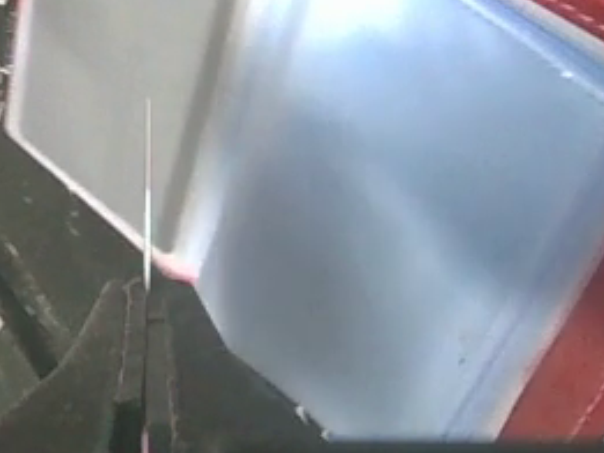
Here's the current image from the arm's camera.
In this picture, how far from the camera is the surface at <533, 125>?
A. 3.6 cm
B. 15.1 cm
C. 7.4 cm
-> B
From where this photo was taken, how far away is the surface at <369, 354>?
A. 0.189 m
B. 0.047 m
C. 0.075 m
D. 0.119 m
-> A
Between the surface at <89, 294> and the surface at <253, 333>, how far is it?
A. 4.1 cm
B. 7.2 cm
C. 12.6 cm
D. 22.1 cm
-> B
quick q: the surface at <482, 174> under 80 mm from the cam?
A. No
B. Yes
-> A
